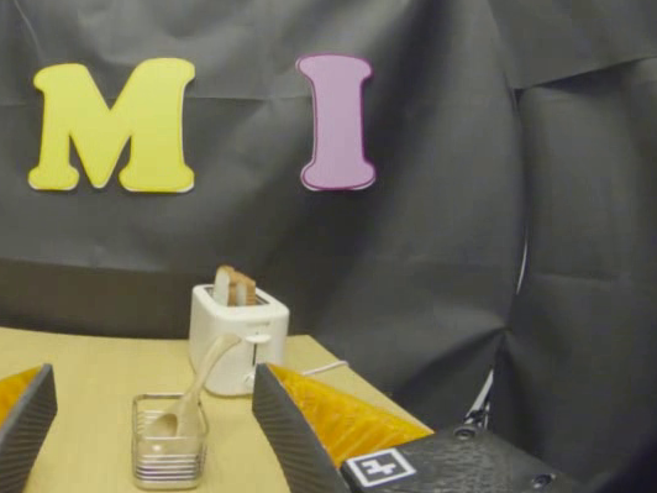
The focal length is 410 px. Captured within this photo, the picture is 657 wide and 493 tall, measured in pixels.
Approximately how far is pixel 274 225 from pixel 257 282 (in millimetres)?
136

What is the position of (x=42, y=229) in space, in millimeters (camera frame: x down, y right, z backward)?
(-38, -580, -687)

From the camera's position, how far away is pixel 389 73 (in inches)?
31.38

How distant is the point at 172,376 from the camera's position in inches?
25.30

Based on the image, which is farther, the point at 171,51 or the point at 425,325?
the point at 425,325

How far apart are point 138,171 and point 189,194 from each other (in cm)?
11.7

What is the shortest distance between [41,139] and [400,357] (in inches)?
37.52

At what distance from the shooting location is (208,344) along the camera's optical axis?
1.910 ft

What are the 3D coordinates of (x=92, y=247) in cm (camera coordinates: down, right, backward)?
(0.5, -46.9, -71.7)

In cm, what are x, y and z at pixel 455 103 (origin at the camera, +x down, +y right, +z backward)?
(-33.2, 30.7, -82.6)

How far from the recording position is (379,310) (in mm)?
882

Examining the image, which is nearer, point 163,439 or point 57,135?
point 163,439

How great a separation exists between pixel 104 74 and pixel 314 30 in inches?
18.48

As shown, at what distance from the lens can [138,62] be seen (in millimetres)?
709

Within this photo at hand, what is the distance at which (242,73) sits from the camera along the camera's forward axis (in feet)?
2.463

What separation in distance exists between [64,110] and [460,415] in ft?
3.972

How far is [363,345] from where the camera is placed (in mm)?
880

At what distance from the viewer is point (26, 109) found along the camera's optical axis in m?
0.663

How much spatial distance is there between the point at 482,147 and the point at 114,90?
807 millimetres

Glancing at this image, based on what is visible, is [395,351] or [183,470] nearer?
[183,470]

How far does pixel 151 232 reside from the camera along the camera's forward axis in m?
0.744
